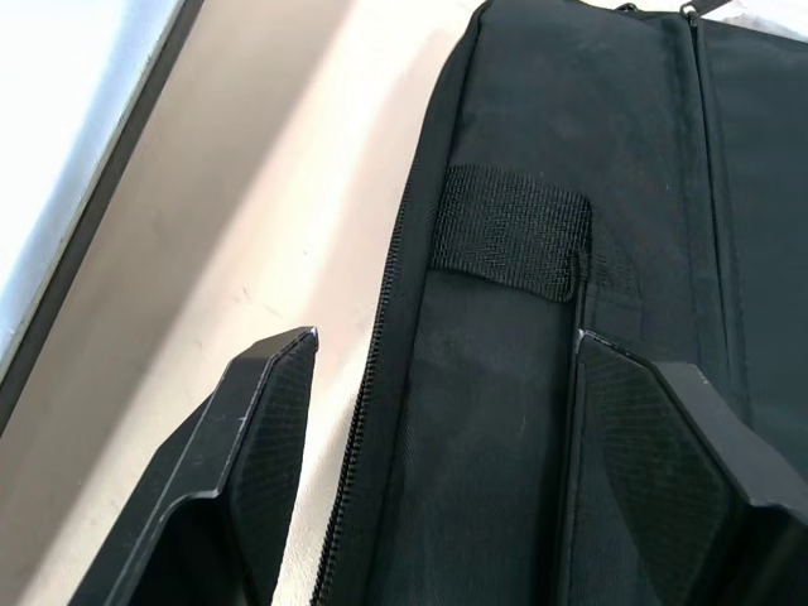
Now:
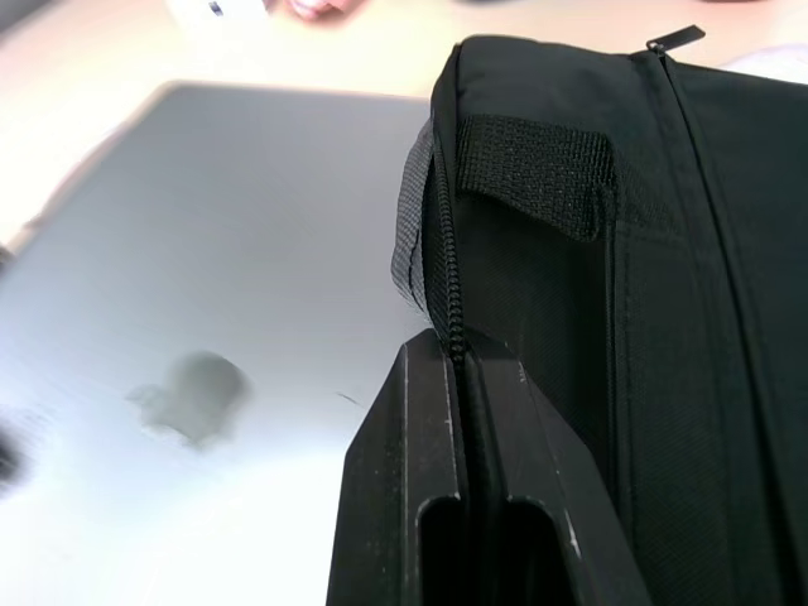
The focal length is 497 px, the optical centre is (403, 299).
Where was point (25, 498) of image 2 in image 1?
out of view
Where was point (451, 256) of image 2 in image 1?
on the gripper
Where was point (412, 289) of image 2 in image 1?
moved
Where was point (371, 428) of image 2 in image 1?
on the gripper
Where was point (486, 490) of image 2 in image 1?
on the gripper
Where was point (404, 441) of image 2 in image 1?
on the gripper
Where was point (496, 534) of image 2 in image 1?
on the gripper
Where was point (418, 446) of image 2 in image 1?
on the gripper
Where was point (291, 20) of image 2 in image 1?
out of view
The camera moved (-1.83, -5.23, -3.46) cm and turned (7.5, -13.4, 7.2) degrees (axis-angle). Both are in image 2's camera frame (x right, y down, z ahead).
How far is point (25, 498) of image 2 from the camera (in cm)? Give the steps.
Same point in image 1: out of view, so can't triangulate
Depth by eye ~ 20.6 cm
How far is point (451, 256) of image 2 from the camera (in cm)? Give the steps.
Same point in image 1: it moves with the camera, so can't triangulate
Depth by eye ~ 9.9 cm
